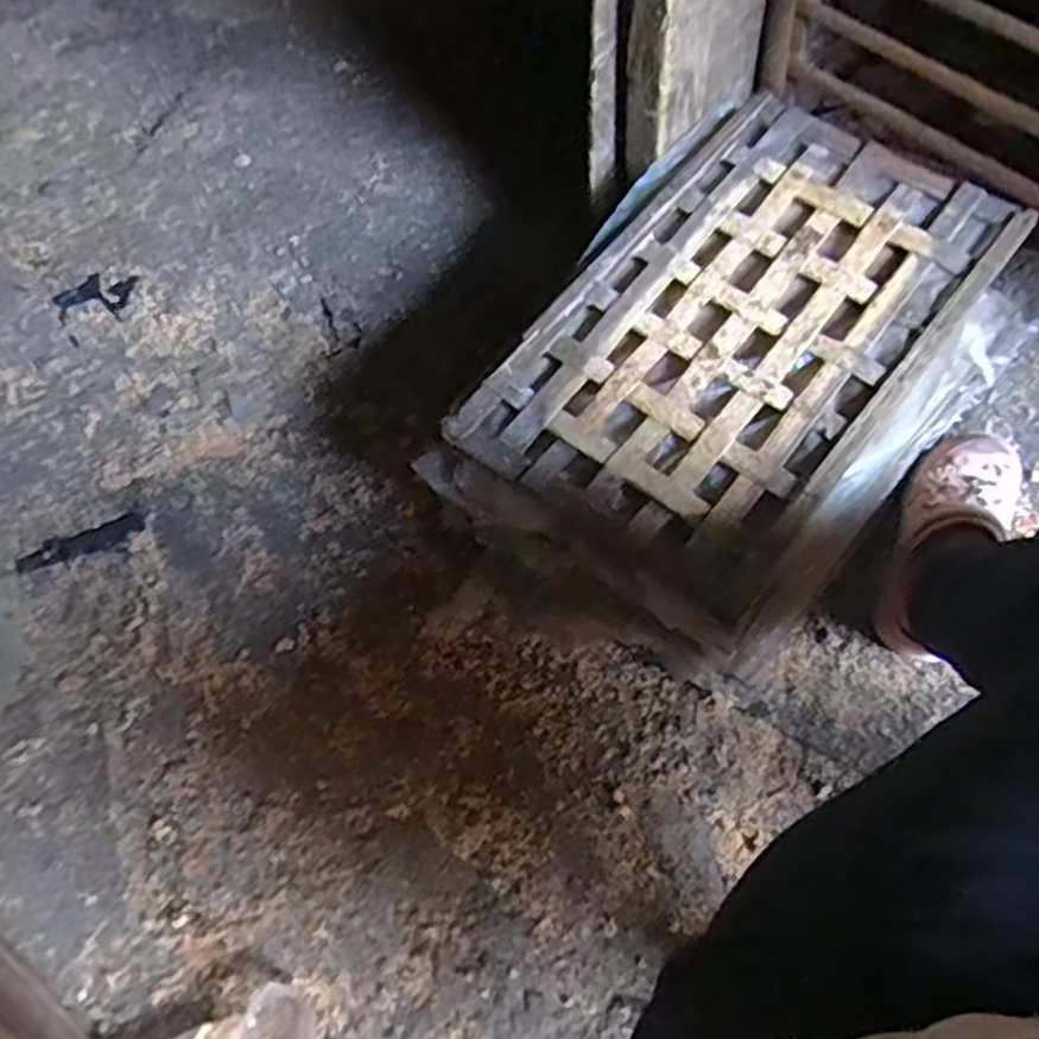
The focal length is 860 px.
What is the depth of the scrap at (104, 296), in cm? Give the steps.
Edge pixels: (51, 299), (132, 293)
Real span ~ 11.5 cm
Span in pixels = sqrt((132 - 51)**2 + (299 - 293)**2) = 81 px
Distance = focal length * real span / span in pixels = 860 * 11.5 / 81 = 122.1 cm
